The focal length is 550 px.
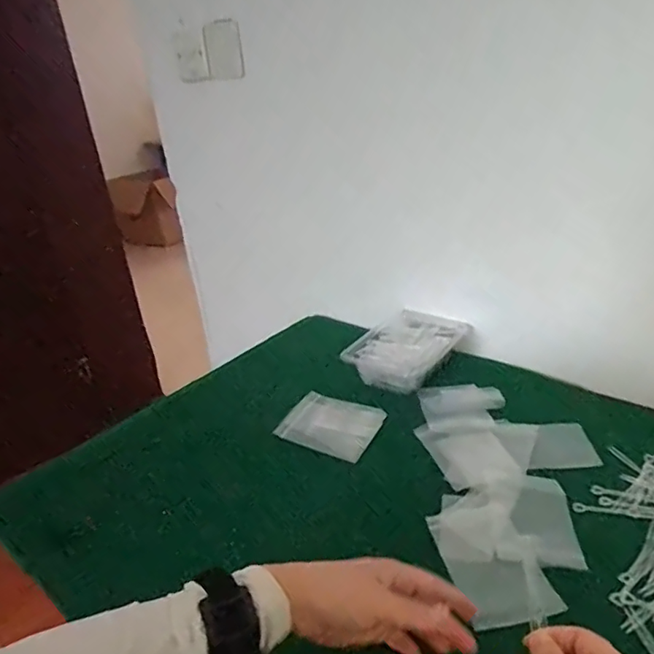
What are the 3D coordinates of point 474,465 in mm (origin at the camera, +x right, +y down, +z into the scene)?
(165, 155, 610)

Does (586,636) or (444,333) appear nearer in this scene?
(586,636)

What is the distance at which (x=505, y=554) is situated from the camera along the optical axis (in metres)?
0.499

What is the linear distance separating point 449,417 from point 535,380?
146 millimetres

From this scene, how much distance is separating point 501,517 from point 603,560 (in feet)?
0.304

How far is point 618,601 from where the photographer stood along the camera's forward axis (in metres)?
0.458

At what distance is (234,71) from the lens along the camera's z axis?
952 millimetres

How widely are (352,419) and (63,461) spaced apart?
35.0cm

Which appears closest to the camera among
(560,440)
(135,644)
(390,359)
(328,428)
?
(135,644)

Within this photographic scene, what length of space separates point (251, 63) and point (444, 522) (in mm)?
802

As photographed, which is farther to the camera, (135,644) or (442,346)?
(442,346)

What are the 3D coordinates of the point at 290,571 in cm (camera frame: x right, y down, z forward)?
(-2.7, 18.4, 41.0)

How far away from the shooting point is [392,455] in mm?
647

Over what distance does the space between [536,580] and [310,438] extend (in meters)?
0.304

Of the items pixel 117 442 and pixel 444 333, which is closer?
pixel 117 442

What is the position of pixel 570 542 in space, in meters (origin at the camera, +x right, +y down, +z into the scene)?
(0.229, 0.203, 0.512)

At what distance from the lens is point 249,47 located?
0.926 meters

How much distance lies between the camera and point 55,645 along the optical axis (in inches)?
12.93

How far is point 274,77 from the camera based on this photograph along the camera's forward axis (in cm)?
97.9

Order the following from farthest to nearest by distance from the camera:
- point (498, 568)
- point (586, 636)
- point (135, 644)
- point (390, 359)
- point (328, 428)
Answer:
point (390, 359) → point (328, 428) → point (498, 568) → point (586, 636) → point (135, 644)

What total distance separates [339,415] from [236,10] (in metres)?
0.658

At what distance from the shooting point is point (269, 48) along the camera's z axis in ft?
3.068

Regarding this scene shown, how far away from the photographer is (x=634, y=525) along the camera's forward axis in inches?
20.70
